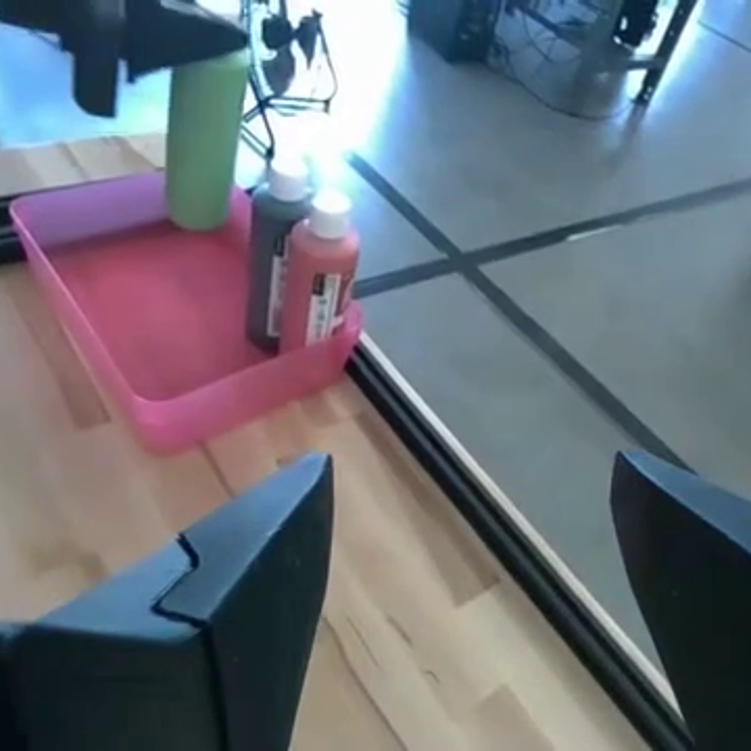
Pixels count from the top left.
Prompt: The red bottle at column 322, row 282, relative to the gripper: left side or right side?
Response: left

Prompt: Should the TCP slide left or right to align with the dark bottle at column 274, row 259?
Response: left

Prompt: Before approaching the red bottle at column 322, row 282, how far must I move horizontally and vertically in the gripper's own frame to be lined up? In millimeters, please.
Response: 82 left; 55 down

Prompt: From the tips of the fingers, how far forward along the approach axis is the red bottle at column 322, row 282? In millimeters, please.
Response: 371

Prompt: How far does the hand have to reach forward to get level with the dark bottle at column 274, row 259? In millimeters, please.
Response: 406

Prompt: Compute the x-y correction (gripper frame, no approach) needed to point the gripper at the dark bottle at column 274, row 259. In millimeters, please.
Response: 123 left; 46 down

